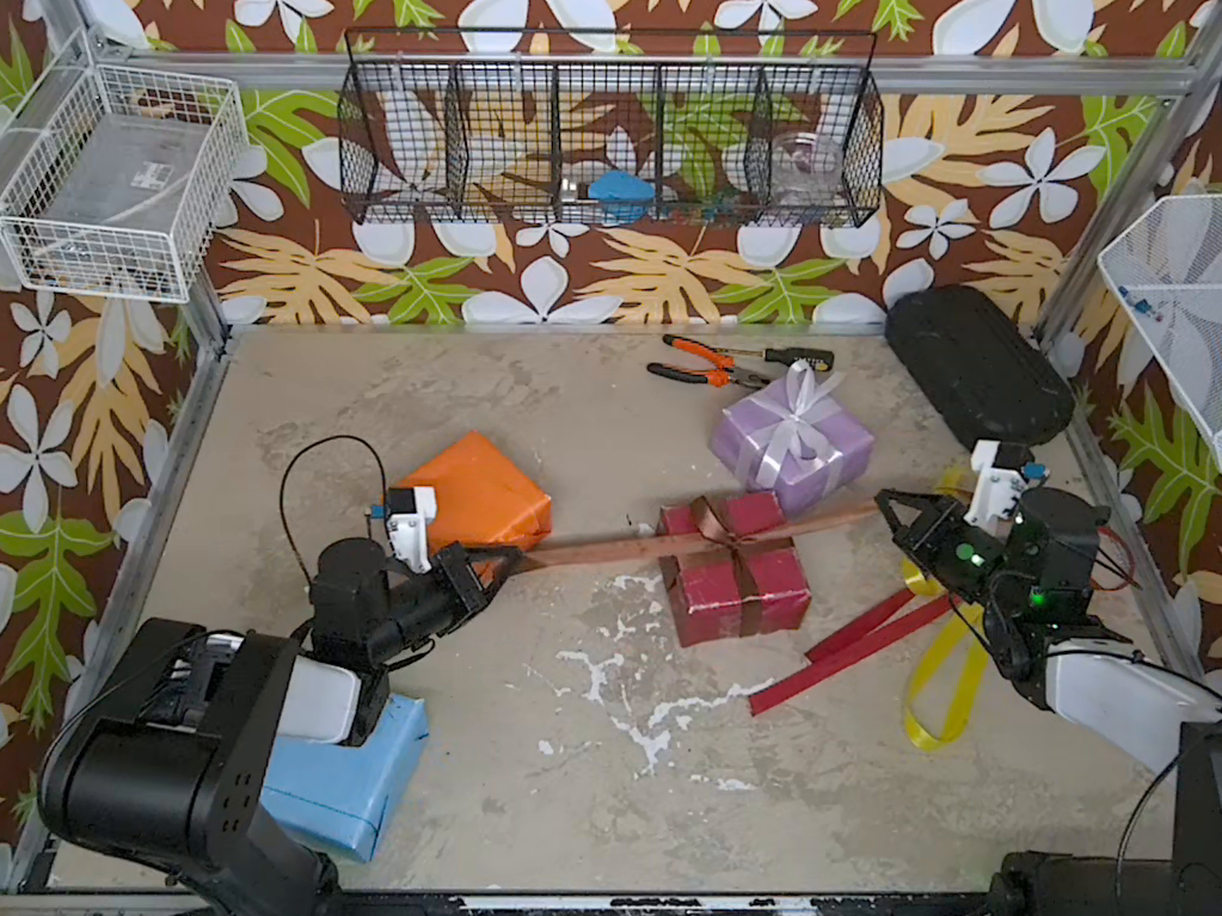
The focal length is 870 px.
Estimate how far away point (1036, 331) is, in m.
1.268
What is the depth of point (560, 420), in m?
1.141
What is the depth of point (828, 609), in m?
0.965
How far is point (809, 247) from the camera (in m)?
1.168
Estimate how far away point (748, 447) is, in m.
1.023
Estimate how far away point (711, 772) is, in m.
0.859
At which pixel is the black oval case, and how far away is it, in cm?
(1001, 391), 108.9 cm
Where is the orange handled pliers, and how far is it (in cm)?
(726, 373), 116.1 cm
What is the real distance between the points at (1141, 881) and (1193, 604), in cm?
56.2
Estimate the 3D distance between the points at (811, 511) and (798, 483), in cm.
7.5
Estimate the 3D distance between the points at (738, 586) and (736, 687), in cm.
10.9
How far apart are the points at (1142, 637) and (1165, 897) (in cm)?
51.7
